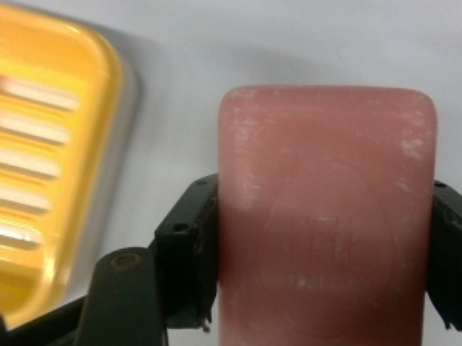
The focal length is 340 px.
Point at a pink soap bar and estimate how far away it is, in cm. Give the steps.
Pixel: (326, 149)
Edge pixels: (220, 227), (428, 227)
Apparent size = 428 - 220 = 208 px
Real size ≈ 5.0 cm
Distance from the camera = focal length · real size / apparent size = 340 · 5.0 / 208 = 8.2 cm
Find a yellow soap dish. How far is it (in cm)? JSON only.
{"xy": [45, 82], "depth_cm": 16.3}
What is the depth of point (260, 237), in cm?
7.8
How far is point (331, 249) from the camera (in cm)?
7.7
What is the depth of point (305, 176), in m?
0.076
